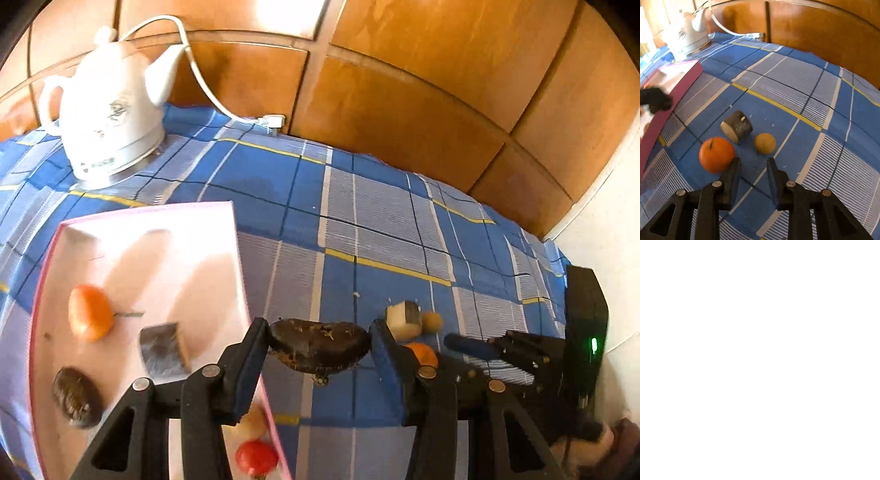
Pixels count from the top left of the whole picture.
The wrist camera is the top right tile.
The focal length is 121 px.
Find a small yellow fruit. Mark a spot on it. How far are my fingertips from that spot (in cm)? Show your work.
Where the fingertips would meet: pixel (754, 161), depth ≈ 12.9 cm
Small yellow fruit: pixel (765, 143), depth ≈ 12.9 cm
Ahead = object depth - fingertip depth = 12.9 - 12.9 = 0.0 cm
Right of the fingertips ≈ 1.1 cm
Down from the fingertips ≈ -2.0 cm
Distance = sqrt(ahead^2 + right^2 + down^2) = sqrt(0.0^2 + 1.1^2 + (-2.0)^2) = 2.3 cm
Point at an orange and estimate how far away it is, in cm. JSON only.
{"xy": [716, 154], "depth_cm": 10.8}
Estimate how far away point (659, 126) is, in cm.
15.5
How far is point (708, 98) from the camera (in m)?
0.192
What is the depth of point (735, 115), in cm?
13.1
